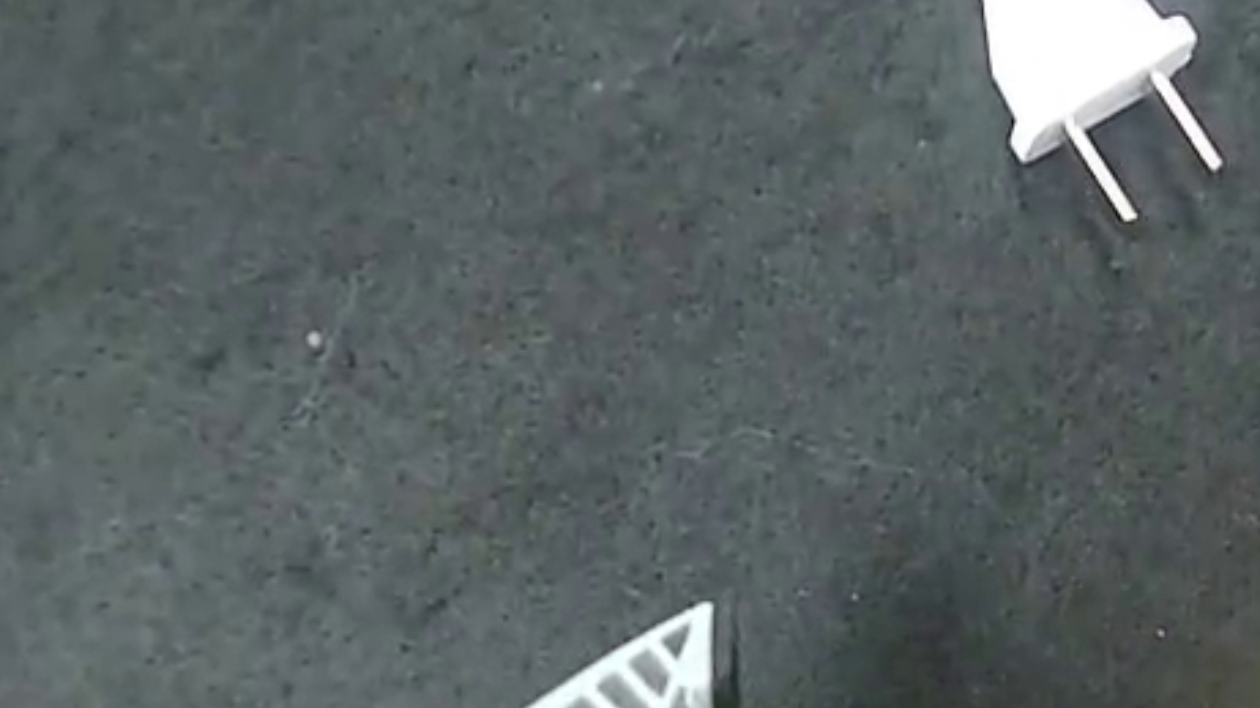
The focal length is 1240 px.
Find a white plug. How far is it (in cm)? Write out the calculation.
Location: (1083, 45)
Edge pixels: (990, 55), (1148, 3)
Span in pixels = sqrt((1148 - 990)^2 + (55 - 3)^2) = 166 px
True span ≈ 2.0 cm
Depth = focal length * true span / span in pixels = 1240 * 2.0 / 166 = 14.9 cm
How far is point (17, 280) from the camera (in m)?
0.160
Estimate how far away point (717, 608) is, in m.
0.158
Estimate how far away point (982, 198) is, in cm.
16.3
